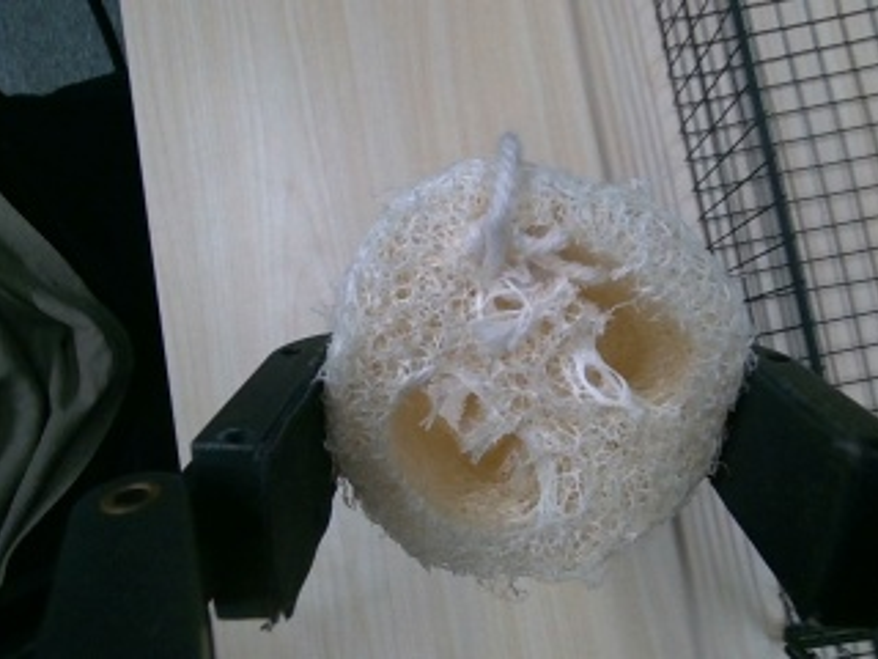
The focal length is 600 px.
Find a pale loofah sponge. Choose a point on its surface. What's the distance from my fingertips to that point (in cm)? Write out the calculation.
Where the fingertips would meet: pixel (512, 364), depth ~ 11.2 cm
Pale loofah sponge: pixel (541, 347), depth ~ 7.0 cm
Forward = object depth - fingertip depth = 7.0 - 11.2 = -4.2 cm
Right of the fingertips ~ 0.0 cm
Down from the fingertips ~ -0.4 cm
Straight-line distance = sqrt(forward**2 + right**2 + down**2) = sqrt((-4.2)**2 + 0.0**2 + (-0.4)**2) = 4.2 cm
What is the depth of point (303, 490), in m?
0.08
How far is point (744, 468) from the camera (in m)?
0.08
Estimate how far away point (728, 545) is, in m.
0.24
